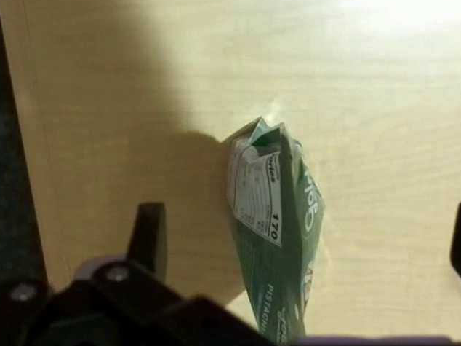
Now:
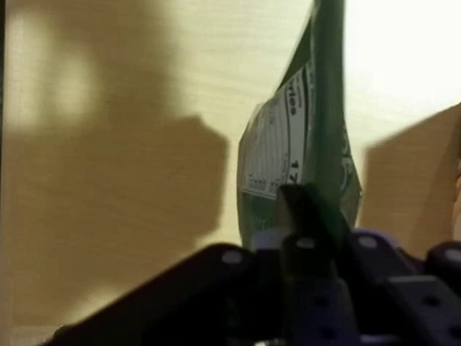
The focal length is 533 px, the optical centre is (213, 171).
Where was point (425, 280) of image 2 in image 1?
on the gripper
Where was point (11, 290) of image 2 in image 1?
out of view
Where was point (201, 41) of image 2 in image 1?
[265, 19]
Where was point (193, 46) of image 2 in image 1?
[256, 28]
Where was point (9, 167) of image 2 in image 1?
[47, 227]
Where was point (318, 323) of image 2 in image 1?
on the gripper
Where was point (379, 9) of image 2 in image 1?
out of view
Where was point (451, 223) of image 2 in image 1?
out of view
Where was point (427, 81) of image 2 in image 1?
out of view
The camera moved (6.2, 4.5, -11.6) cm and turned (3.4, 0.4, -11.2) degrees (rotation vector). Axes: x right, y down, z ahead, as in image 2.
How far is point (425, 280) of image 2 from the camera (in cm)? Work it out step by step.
Same point in image 1: it moves with the camera, so can't triangulate
Estimated depth ≈ 10.5 cm
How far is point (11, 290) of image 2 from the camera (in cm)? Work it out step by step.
Same point in image 1: out of view, so can't triangulate
Estimated depth ≈ 55.2 cm
